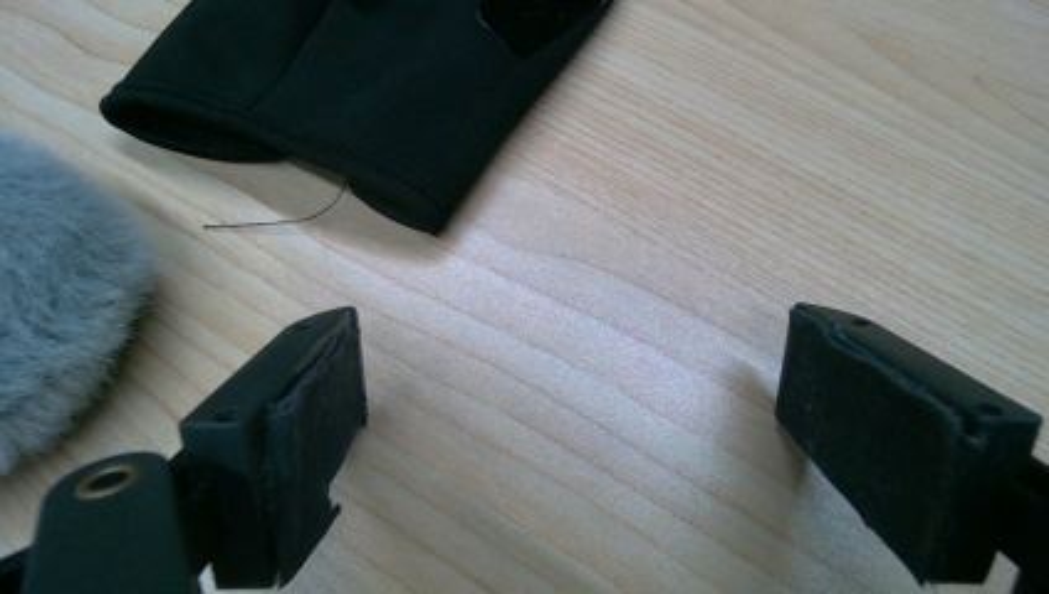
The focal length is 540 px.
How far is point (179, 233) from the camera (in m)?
0.122
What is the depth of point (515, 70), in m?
0.133
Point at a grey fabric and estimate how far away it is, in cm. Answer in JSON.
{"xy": [75, 251], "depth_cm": 9.4}
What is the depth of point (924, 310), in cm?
11.4
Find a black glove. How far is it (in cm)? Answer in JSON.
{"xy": [384, 90], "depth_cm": 12.3}
